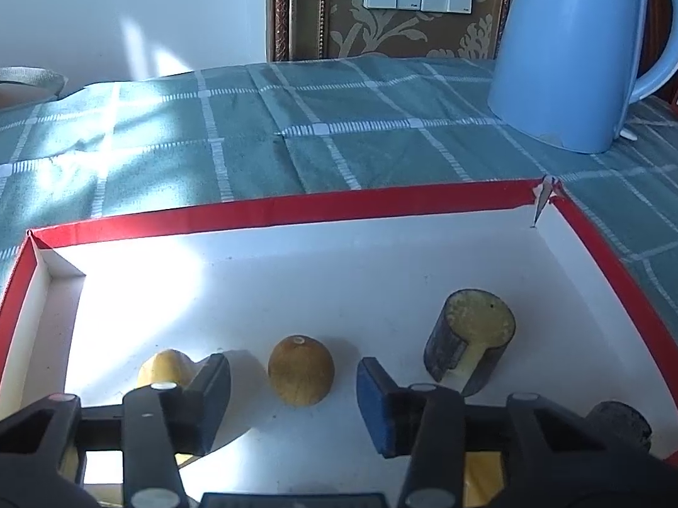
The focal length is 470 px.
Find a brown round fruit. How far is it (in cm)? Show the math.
Location: (299, 368)
Edges: (301, 335), (301, 406)
Apparent size = 406 − 335 = 71 px
True size ≈ 2.9 cm
Distance = focal length × true size / apparent size = 470 × 2.9 / 71 = 19.2 cm
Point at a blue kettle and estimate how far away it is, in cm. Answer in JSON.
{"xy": [565, 84], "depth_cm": 36.7}
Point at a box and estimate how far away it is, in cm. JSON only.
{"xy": [359, 271], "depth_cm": 25.2}
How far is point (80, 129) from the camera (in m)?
0.389
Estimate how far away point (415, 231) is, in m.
0.269
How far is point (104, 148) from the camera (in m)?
0.361
